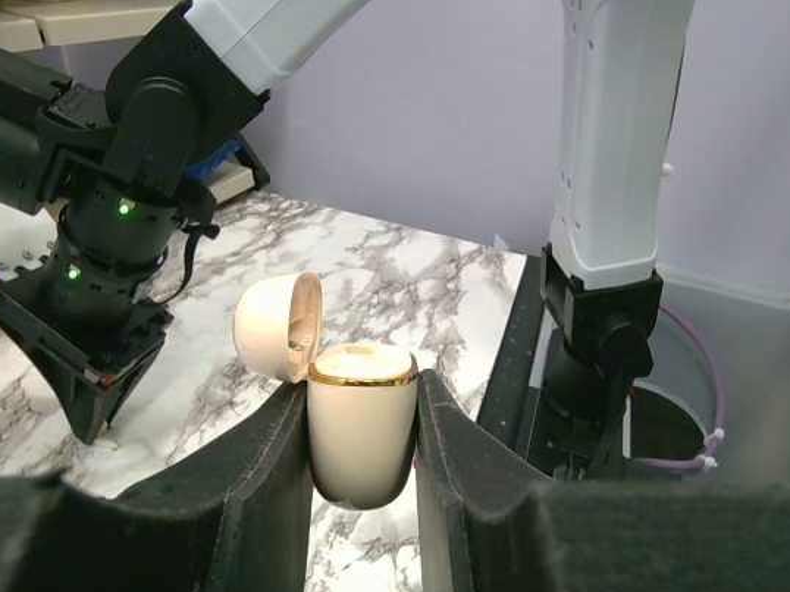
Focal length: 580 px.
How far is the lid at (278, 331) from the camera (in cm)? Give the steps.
Real size ≈ 2.1 cm
Edge pixels: (278, 276), (278, 379)
Apparent size = 379 − 276 = 103 px
Depth = focal length × real size ÷ apparent size = 580 × 2.1 ÷ 103 = 11.8 cm
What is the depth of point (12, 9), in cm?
49.9
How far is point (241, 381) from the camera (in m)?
0.480
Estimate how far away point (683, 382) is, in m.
0.529
